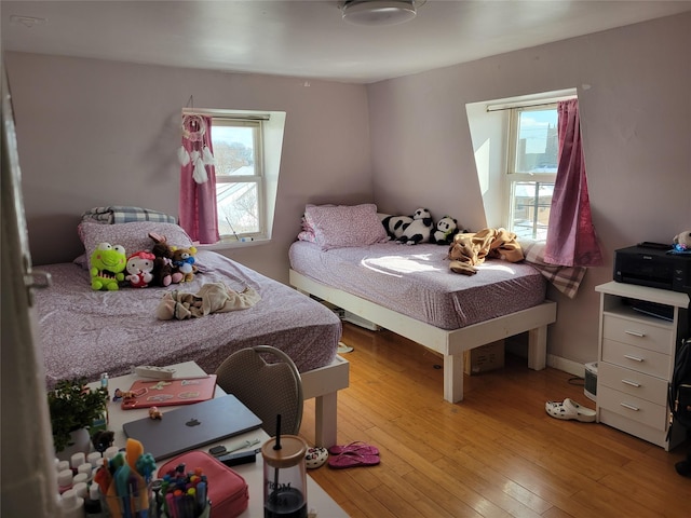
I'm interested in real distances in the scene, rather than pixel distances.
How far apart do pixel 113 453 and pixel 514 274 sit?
2762mm

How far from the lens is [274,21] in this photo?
8.35 ft

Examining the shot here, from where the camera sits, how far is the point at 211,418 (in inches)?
53.8

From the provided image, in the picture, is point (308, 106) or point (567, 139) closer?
point (567, 139)

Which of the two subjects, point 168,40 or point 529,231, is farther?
point 529,231

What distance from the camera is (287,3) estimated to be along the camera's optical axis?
227 centimetres

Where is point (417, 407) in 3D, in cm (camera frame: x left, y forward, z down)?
(-42, 307, 87)

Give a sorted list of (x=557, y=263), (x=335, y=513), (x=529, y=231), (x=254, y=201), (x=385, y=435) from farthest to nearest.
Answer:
(x=254, y=201), (x=529, y=231), (x=557, y=263), (x=385, y=435), (x=335, y=513)

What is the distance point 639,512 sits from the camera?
2.13 metres

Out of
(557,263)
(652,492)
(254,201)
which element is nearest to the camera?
(652,492)

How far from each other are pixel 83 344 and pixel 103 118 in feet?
7.22

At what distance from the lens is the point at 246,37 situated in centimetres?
289

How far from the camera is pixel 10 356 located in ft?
1.89

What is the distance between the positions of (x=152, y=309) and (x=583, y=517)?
2150 mm

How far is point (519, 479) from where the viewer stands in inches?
93.0

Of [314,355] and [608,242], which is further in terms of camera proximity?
[608,242]

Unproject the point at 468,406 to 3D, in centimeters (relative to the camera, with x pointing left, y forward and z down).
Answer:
(-72, 307, 87)

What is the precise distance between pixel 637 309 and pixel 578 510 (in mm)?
1129

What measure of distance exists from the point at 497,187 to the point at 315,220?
58.6 inches

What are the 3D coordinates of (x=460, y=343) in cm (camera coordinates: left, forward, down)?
(-67, 303, 49)

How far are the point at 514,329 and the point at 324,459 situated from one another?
1.51m

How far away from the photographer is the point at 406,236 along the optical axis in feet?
14.4

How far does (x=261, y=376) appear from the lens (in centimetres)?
161
